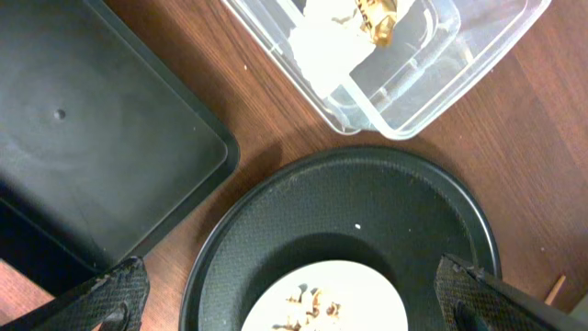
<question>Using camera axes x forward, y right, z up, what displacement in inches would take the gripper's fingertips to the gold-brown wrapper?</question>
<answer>(6.8, 3.0, 6.3)</answer>
